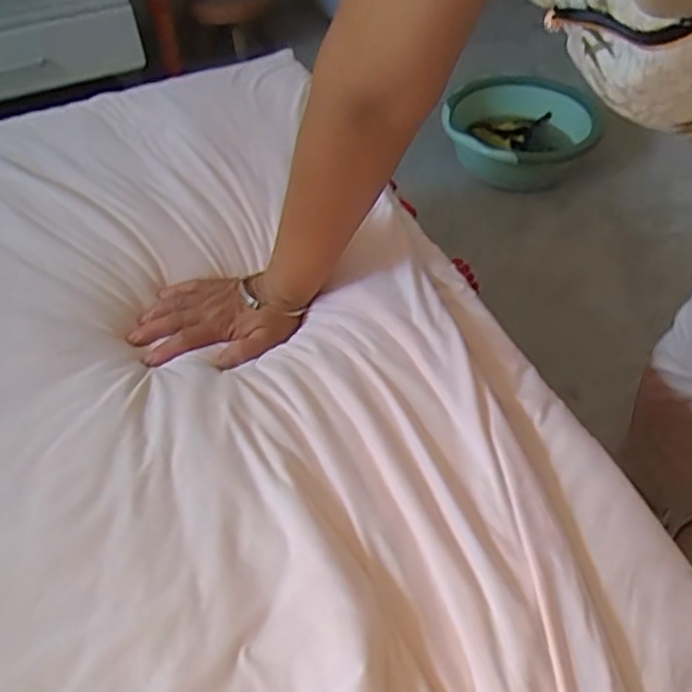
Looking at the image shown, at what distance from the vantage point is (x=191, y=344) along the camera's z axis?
0.58 m

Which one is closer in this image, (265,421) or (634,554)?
(634,554)

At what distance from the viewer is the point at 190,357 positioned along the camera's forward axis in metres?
0.58

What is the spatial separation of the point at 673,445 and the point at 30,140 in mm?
883

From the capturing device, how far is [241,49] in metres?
1.86

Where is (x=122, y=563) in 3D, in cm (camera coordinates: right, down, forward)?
(-15.1, 14.7, 42.4)

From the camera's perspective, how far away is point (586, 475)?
1.540 ft

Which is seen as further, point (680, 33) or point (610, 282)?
point (610, 282)

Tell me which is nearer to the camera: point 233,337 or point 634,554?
point 634,554

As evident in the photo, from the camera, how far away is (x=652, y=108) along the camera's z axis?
0.26 m

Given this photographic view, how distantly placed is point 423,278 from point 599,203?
1017 mm

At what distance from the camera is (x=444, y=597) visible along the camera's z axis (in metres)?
0.41

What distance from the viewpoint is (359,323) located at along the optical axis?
1.860 ft

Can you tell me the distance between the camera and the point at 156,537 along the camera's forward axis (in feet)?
1.43

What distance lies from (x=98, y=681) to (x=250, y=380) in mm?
246

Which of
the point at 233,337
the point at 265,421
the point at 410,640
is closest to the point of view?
the point at 410,640

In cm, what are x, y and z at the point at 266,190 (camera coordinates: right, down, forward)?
(-8.6, -17.0, 68.3)

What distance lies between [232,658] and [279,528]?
0.08 m

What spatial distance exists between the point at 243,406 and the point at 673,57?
0.38m

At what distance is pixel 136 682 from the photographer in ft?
1.23

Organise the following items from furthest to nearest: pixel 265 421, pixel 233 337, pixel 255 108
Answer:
pixel 255 108 > pixel 233 337 > pixel 265 421

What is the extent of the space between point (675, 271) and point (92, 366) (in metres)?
1.21

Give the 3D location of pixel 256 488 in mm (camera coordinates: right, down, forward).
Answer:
(-65, 103, 454)
